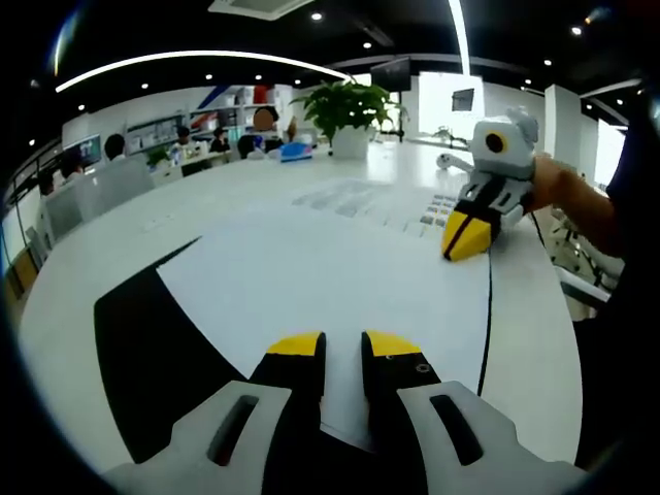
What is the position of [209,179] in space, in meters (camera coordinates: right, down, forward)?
(-0.438, -0.209, 0.622)

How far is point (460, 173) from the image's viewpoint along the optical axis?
59.3 cm

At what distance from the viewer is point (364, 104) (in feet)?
2.030

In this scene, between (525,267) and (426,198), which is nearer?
(525,267)

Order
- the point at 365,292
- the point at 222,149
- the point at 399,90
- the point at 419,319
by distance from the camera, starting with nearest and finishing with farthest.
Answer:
the point at 419,319 → the point at 365,292 → the point at 399,90 → the point at 222,149

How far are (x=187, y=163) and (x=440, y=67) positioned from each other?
18.472 ft

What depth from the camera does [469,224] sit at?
177mm

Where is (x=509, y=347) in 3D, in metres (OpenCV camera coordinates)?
(0.113, 0.070, 0.099)

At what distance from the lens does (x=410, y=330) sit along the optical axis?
123 mm

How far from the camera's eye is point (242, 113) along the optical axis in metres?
4.118

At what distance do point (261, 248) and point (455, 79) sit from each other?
5.839 meters

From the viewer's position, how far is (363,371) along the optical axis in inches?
3.86

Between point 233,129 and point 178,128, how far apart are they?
1.491 meters

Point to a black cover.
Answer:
[155,351]

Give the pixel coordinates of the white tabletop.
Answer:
(92, 248)

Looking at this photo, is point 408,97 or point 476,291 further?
point 408,97

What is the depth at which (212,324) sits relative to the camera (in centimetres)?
12.7

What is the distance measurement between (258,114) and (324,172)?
1.430m

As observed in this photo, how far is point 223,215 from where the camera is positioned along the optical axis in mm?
310

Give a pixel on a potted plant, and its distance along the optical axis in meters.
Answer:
(349,113), 0.648 meters
